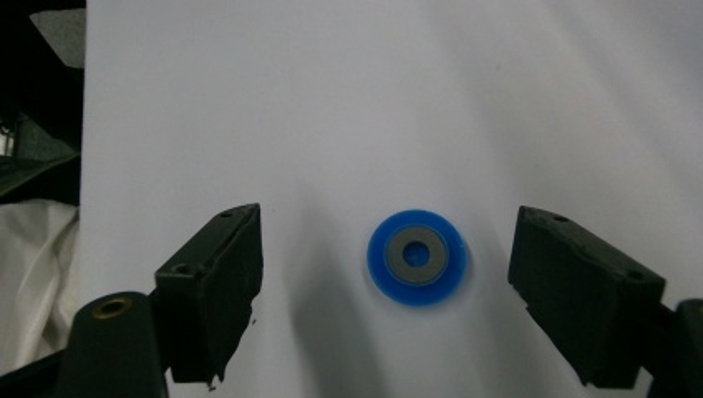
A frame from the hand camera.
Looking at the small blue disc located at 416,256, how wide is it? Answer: Approx. 3.0 centimetres.
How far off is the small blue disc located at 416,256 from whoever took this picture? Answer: Approx. 11.2 centimetres.
